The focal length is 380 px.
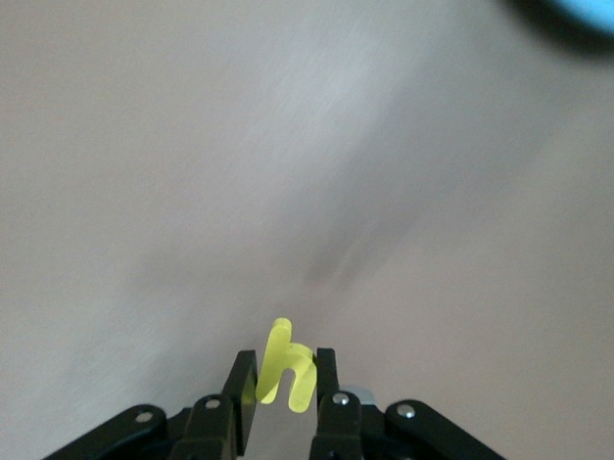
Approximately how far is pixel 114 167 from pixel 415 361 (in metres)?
0.219

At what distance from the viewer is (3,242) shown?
0.218 metres

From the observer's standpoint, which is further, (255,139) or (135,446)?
(255,139)

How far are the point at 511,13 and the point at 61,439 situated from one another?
0.379 metres

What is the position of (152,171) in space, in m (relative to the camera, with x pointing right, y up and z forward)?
(-0.091, 0.034, 0.223)

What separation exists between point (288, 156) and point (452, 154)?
102 millimetres

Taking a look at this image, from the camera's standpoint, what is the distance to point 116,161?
0.221 m

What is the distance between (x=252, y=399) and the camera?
146 mm

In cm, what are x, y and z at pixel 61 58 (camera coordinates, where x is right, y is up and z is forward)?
(-14.0, 9.8, 21.6)

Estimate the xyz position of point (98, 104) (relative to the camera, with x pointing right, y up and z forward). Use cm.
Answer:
(-12.1, 7.3, 21.8)

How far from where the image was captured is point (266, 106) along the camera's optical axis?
22.5 centimetres

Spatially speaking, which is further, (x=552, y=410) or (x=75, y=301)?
(x=552, y=410)

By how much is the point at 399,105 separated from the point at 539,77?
9.3cm

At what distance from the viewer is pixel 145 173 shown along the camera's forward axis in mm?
222

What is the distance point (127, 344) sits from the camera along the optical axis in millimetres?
227

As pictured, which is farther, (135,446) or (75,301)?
(75,301)

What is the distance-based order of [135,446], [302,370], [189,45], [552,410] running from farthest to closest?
1. [552,410]
2. [189,45]
3. [302,370]
4. [135,446]

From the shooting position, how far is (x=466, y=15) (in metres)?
0.231

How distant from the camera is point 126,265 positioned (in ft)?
0.736

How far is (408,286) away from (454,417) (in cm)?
9.3

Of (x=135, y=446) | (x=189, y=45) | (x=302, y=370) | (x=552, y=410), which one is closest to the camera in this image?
(x=135, y=446)

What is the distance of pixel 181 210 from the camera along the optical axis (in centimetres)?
22.5

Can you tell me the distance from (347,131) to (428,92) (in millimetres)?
56
